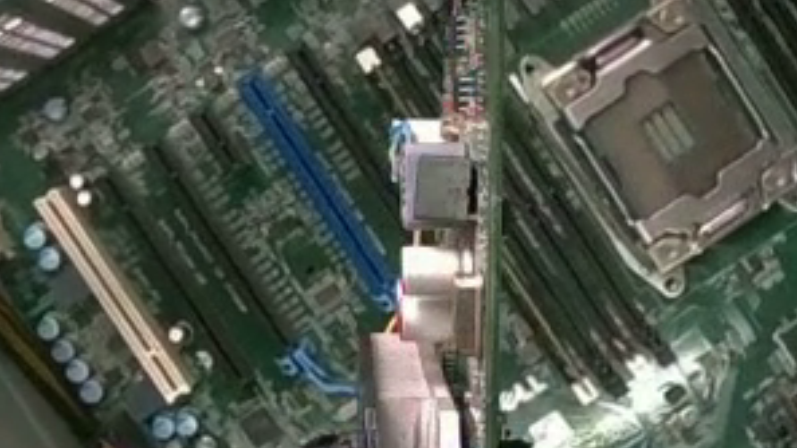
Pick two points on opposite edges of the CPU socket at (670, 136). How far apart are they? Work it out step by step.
True size ≈ 8.3 cm
Edge pixels: (605, 38), (733, 230)
Size in pixels = √((733 − 605)² + (230 − 38)²) = 231 px
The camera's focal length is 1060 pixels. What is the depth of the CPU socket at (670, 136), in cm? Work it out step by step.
Distance from the camera = focal length × true size ÷ size in pixels = 1060 × 8.3 ÷ 231 = 38.1 cm
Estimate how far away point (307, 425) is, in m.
0.385
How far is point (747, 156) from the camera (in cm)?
38.0
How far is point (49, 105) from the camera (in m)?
0.378
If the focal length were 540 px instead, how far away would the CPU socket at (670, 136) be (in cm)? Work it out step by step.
Distance from the camera = focal length × true size ÷ size in pixels = 540 × 8.3 ÷ 231 = 19.4 cm
